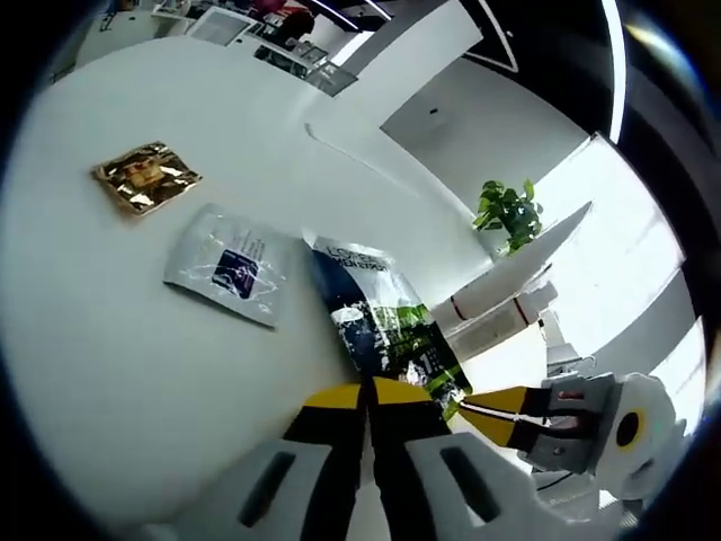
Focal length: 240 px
Estimate how far from the lens pixel <247, 206> is. Measure in inches. Answer in JSON. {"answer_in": 5.7}
distance from the silver sachet near <225, 265> to pixel <460, 194>, in inches? Answer in JSON. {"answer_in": 109.5}
Would you say the silver sachet near <225, 265> sits under 2 in away from the camera? Answer in JSON. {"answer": false}
How far away from the viewer does the green sachet near <389, 333> sit, in inches? Answer in JSON. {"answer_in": 5.7}
Kindly provide the distance between the green sachet near <389, 333> and pixel <247, 206>. Measure in inches. Answer in JSON. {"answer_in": 4.9}
Report the depth value at pixel <386, 68>. Measure in inches. Answer in JSON. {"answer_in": 74.5}
